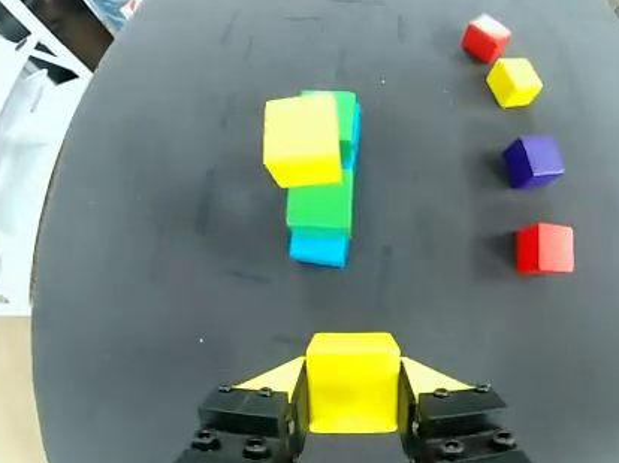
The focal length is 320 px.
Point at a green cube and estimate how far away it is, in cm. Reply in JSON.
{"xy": [316, 206], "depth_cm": 14.7}
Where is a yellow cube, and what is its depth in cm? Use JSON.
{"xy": [515, 85], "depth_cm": 19.0}
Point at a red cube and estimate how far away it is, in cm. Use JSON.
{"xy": [544, 244], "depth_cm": 17.1}
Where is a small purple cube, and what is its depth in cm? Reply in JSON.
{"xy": [533, 160], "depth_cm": 18.0}
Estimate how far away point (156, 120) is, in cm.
22.1
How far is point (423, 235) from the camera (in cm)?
20.3
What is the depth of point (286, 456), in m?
0.066
